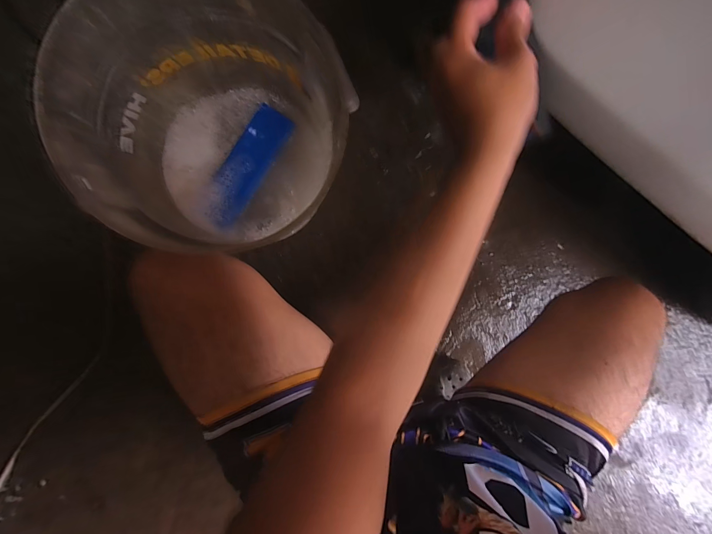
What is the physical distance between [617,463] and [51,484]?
1230 mm

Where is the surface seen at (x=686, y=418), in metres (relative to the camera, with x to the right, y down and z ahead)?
(0.807, 0.370, 0.756)

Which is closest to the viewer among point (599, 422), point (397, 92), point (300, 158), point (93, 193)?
point (93, 193)

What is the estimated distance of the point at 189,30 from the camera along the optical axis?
40.4cm

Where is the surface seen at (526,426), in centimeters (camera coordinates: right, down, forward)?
(21.7, 20.3, 39.3)

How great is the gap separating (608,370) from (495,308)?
11.66 inches

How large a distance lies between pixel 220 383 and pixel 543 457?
0.392m

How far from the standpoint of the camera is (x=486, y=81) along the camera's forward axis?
241 millimetres

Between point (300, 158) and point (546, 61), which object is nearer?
point (546, 61)

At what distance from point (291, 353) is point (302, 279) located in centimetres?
25.8

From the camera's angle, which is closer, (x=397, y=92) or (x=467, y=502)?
(x=467, y=502)

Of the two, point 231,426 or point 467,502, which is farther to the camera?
point 231,426

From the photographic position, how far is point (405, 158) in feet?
2.203

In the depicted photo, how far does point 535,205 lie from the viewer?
67.0cm

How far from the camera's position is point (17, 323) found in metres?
0.716

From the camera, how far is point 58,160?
1.030 ft

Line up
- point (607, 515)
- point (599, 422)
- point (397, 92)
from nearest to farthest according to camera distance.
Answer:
point (599, 422) < point (397, 92) < point (607, 515)

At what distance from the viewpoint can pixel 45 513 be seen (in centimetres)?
61.0

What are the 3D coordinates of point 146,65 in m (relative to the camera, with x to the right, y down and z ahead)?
(-0.277, -0.267, 0.410)

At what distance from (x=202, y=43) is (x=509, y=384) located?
2.090 ft

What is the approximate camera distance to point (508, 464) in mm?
355

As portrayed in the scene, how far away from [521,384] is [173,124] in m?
0.667

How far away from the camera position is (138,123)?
44.1cm
